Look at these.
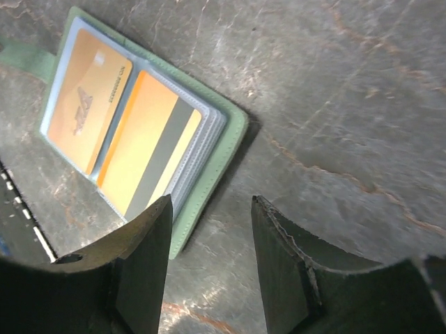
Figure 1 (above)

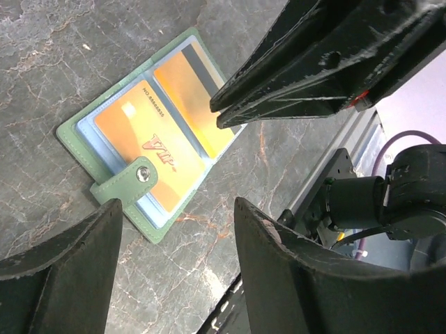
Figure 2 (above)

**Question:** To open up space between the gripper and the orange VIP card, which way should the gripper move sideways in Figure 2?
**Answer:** Right.

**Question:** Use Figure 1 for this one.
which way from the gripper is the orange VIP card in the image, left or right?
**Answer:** Left.

